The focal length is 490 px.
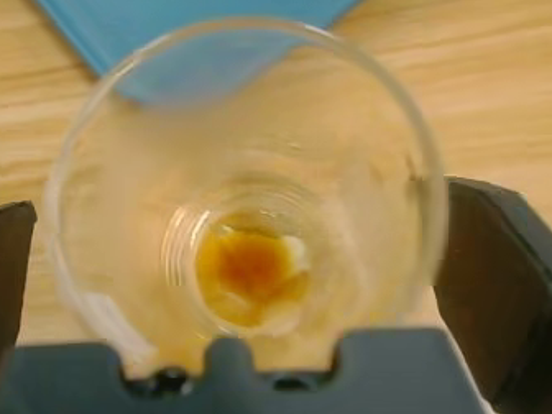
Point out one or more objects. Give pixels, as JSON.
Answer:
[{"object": "glass tumbler", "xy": [245, 194]}]

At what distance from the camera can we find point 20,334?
0.162 metres

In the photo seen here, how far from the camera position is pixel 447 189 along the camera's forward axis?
0.112m

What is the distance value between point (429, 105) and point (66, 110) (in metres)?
0.136

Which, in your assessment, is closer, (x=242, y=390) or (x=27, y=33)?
(x=242, y=390)

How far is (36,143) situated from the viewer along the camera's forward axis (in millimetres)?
181

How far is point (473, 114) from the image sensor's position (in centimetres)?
18.4

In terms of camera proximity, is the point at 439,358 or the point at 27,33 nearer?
the point at 439,358

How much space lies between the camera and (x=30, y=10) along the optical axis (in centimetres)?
19.6

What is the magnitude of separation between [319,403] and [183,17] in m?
0.175

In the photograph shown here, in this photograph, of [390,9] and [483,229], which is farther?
[390,9]

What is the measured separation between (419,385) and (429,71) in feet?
0.513

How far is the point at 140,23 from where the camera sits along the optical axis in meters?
0.192

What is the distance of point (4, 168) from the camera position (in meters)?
0.178

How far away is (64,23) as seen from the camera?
18.8 cm

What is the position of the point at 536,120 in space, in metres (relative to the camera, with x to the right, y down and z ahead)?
(0.090, -0.030, 0.183)

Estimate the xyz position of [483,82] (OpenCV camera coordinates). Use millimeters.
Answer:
(74, -44, 187)
